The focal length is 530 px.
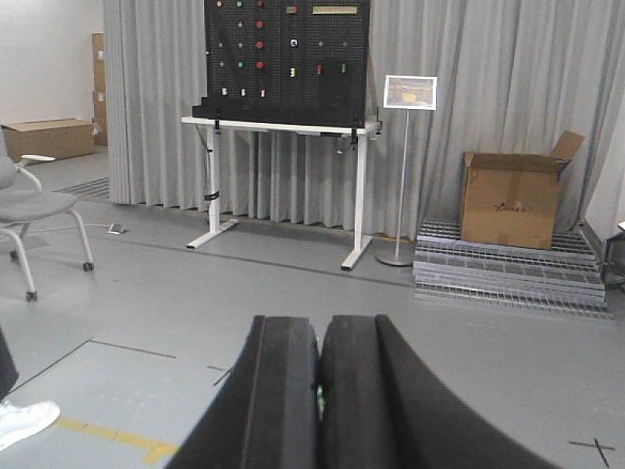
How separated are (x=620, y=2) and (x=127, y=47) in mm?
3261

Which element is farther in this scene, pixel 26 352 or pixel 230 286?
pixel 230 286

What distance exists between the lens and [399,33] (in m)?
3.297

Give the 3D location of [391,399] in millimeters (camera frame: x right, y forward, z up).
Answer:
(13, 89, -27)

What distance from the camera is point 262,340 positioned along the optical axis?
0.344 feet

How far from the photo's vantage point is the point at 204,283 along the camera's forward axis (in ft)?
9.340

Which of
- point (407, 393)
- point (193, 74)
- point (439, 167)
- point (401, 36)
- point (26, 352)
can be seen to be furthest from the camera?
point (193, 74)

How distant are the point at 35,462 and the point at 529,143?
3.051 meters

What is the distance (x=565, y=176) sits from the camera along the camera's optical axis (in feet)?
10.720

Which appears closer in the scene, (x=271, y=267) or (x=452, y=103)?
(x=271, y=267)

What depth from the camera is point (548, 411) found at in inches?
73.90

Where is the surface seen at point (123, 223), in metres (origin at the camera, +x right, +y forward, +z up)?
(-1.348, 3.809, 0.078)

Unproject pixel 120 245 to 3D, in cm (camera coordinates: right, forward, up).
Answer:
(-121.9, 339.3, -6.7)

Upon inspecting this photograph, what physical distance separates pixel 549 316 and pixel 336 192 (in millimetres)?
1634

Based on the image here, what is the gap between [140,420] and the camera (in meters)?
1.766

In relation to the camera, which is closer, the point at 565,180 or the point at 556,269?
the point at 556,269

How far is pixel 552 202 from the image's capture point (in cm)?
283.9

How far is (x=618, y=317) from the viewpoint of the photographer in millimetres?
2605

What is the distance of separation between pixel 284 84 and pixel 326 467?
301.5cm

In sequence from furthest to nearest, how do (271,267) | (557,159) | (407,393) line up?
(271,267), (557,159), (407,393)

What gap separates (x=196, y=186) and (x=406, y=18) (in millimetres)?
1947

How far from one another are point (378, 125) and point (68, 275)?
1976 millimetres

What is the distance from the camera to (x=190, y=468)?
7.1cm
